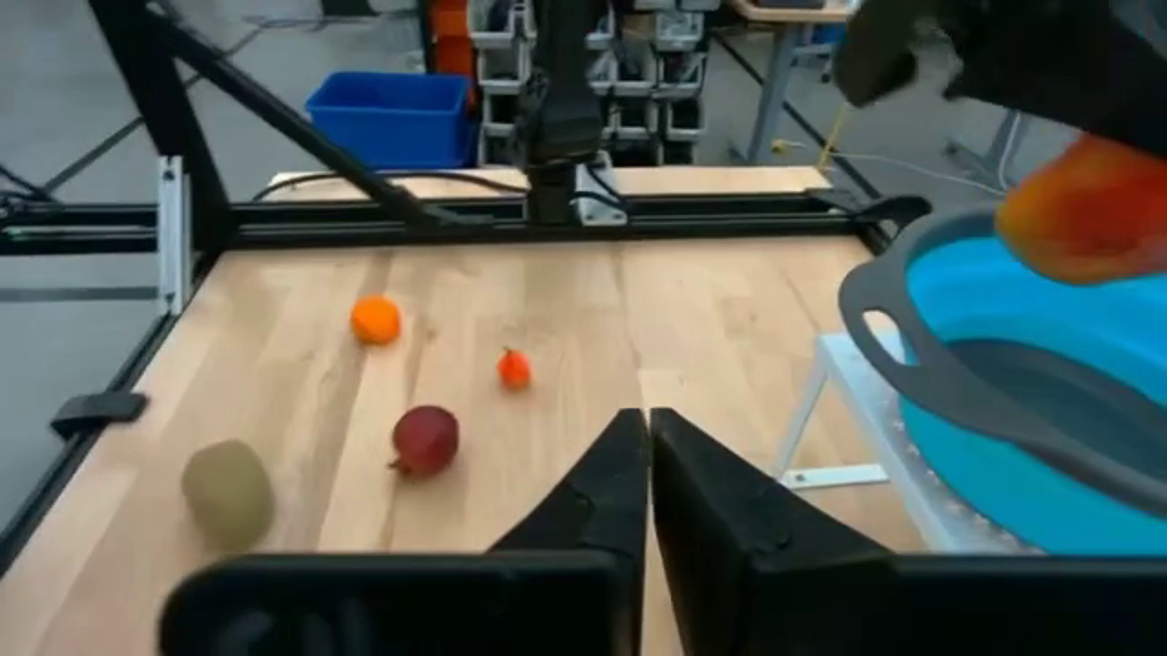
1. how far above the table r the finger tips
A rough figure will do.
Approximately 28 cm.
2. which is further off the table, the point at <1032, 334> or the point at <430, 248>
The point at <1032, 334>.
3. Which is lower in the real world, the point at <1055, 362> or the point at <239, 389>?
The point at <239, 389>.
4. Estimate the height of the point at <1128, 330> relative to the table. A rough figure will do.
Approximately 18 cm.
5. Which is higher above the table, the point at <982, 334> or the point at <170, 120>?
The point at <982, 334>.
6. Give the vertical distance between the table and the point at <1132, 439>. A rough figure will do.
Approximately 16 cm.
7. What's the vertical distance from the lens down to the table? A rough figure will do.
Approximately 36 cm.
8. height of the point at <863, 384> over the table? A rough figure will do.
Approximately 14 cm.
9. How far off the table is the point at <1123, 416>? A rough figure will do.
Approximately 16 cm.
